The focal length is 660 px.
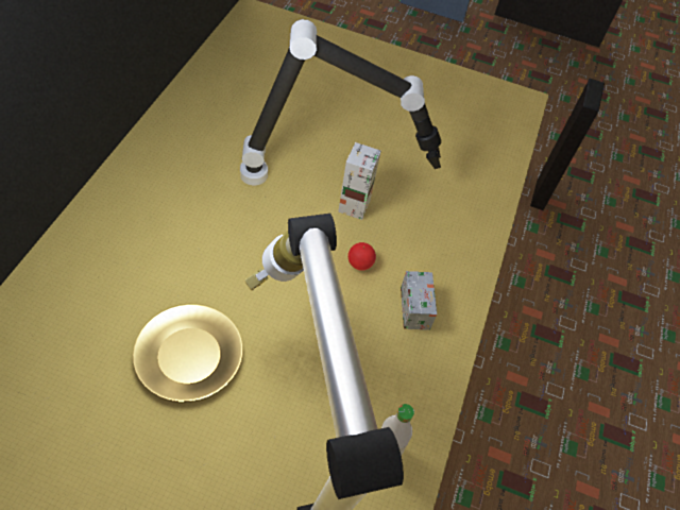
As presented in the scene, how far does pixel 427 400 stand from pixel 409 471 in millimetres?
168

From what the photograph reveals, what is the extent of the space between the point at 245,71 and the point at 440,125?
0.625 meters

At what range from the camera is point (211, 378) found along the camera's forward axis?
144.9 centimetres

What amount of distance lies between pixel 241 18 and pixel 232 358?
1.259 m

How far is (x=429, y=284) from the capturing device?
1573mm

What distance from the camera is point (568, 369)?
2325mm

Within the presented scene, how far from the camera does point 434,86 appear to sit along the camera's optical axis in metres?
2.109

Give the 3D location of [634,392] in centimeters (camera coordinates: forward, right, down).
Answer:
(229.8, 102.4, 47.8)

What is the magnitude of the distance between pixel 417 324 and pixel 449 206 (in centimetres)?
41.2

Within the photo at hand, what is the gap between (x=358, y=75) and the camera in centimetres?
152.5

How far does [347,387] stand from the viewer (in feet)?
2.699

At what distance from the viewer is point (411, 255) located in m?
1.711

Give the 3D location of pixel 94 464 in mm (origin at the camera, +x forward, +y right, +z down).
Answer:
(1326, -493, 420)

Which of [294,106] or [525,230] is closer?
[294,106]

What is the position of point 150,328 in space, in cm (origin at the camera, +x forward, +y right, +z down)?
(149.0, -42.7, 16.6)

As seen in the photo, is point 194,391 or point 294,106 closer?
point 194,391

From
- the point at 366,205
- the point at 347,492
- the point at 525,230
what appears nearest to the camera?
the point at 347,492

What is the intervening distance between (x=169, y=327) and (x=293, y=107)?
81.1 centimetres

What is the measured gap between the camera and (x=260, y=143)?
168.3 centimetres

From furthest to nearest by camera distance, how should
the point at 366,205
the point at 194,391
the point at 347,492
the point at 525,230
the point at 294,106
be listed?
the point at 525,230, the point at 294,106, the point at 366,205, the point at 194,391, the point at 347,492

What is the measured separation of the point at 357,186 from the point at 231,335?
1.598 feet

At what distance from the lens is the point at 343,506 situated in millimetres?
872
